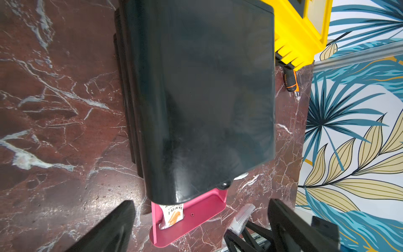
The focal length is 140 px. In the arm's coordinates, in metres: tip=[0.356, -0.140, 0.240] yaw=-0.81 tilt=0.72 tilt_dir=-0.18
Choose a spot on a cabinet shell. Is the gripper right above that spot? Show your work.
Cabinet shell: at (207, 98)
Going straight down, the gripper lands at: (176, 183)
Error right in the image ≈ 0.034 m
Error up in the image ≈ 0.072 m
Image right, in the arm's axes = (cos(yaw), sin(yaw)) = (cos(-0.81), sin(-0.81)) = (0.689, -0.724)
Image up, in the arm's axes = (-sin(yaw), cos(yaw)) = (0.724, 0.689)
Move = error right × image right + error up × image up = 0.034 × (0.689, -0.724) + 0.072 × (0.724, 0.689) = (0.076, 0.025) m
Goal = tip + move = (0.356, -0.140) + (0.076, 0.025) = (0.432, -0.115) m
Length of the move = √(0.076² + 0.025²) = 0.080 m
Lined up (within 0.02 m)? 0.080 ≥ 0.02, so no
